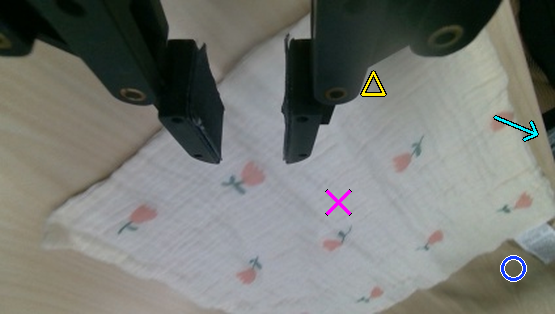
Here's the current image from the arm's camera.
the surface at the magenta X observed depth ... 20 centimetres.
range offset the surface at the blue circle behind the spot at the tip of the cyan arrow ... 9 centimetres.
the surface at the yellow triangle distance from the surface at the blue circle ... 28 centimetres.
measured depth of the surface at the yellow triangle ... 16 centimetres.
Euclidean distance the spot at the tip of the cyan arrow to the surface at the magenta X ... 15 centimetres.
